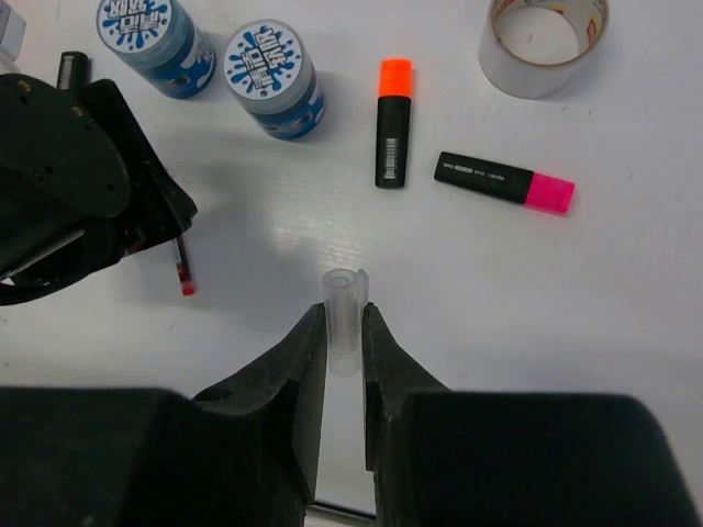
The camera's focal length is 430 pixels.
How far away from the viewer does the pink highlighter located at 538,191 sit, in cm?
32.6 cm
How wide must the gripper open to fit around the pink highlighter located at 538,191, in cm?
2.5 cm
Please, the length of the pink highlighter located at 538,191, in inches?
4.0 in
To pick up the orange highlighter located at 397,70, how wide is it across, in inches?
1.0 in
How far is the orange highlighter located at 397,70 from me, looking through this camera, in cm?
34.9 cm
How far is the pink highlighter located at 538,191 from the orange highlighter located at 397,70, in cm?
14.9 cm
